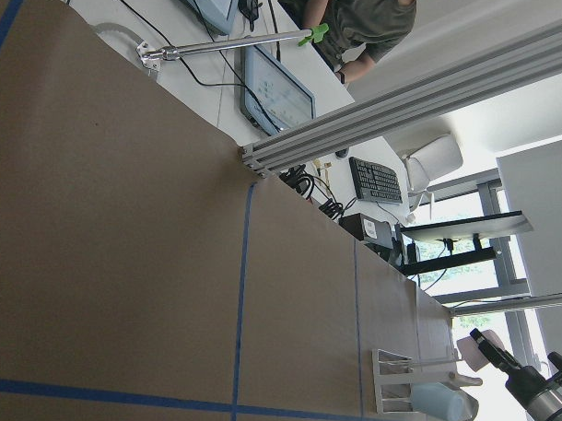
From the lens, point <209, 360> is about 1.8 ft away.
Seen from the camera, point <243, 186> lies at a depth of 2.3 ft.
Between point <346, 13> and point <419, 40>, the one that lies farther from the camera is point <419, 40>.
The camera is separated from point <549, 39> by 1.6 ft.
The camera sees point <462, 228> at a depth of 4.0 ft.
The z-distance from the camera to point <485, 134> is 8.7 ft.
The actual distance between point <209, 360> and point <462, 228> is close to 3.0 ft.
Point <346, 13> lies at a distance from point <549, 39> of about 4.9 ft.
